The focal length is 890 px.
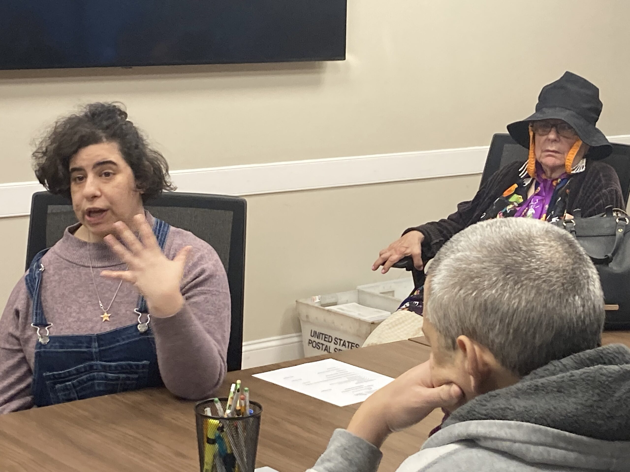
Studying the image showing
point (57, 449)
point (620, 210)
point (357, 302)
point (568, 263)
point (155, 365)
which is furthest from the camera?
point (357, 302)

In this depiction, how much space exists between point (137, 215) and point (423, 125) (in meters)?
2.57

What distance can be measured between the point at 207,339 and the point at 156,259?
20cm

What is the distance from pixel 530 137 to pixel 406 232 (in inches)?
21.2

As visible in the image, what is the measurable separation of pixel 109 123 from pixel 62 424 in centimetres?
71

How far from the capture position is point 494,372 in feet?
3.14

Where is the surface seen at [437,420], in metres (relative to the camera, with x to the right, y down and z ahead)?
(0.20, 0.31, 1.47)

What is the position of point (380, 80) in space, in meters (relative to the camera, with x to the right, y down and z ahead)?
(0.29, -0.68, 3.87)

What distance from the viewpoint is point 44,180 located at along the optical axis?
192 cm

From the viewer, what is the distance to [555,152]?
2963mm

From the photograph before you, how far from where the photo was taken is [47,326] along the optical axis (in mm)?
1770

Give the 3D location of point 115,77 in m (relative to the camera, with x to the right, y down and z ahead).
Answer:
(-0.72, -0.57, 3.21)

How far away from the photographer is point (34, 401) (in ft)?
5.79

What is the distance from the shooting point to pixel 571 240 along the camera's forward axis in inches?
38.0

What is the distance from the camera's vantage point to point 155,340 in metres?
1.60

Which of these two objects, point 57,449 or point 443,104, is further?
point 443,104

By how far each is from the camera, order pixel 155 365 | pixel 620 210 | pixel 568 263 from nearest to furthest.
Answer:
pixel 568 263 → pixel 155 365 → pixel 620 210

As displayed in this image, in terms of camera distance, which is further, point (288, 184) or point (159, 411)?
point (288, 184)

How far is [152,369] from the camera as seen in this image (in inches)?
67.4

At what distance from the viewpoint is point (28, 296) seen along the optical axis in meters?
1.81

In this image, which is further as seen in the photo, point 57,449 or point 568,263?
point 57,449

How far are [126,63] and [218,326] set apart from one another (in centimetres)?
172

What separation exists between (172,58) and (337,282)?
1245mm
